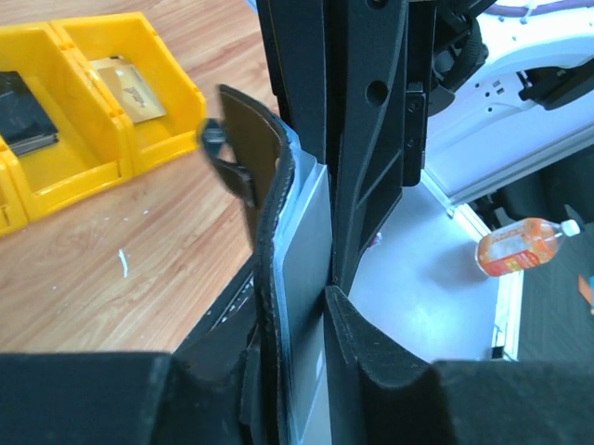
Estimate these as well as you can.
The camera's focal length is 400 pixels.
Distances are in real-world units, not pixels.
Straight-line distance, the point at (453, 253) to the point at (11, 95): 0.803 meters.
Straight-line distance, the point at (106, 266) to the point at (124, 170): 0.111 meters.
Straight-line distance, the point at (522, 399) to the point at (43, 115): 0.516 meters.
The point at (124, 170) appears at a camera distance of 0.461 meters.
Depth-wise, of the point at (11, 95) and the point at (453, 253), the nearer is the point at (11, 95).
